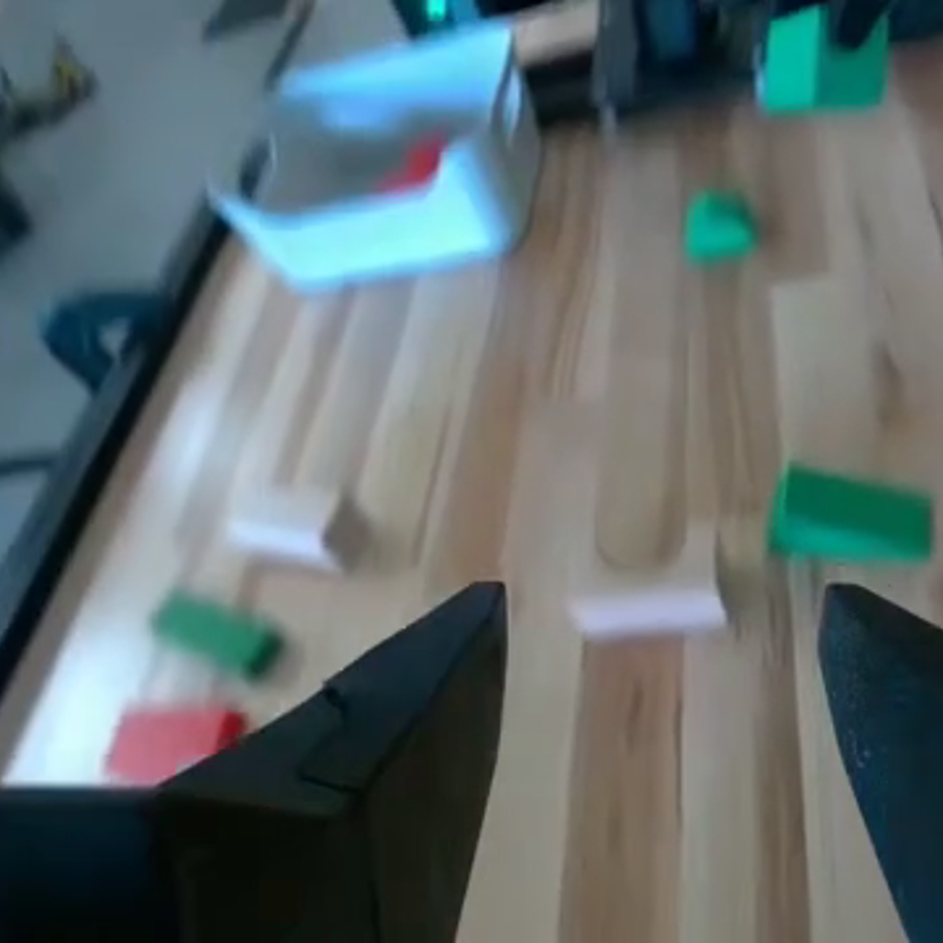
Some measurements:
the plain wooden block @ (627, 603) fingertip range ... 23 centimetres.
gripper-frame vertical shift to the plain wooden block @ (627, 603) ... 11 centimetres down.
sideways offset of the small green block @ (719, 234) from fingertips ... 5 centimetres right.
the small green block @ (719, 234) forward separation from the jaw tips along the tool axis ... 39 centimetres.
